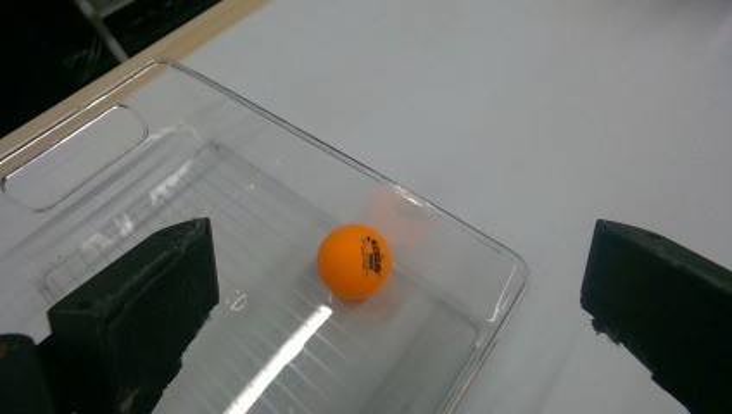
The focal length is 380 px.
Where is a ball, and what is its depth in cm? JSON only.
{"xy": [354, 263], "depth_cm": 19.0}
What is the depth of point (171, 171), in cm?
30.2
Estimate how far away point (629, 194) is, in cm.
24.5
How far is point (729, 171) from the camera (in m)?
0.25
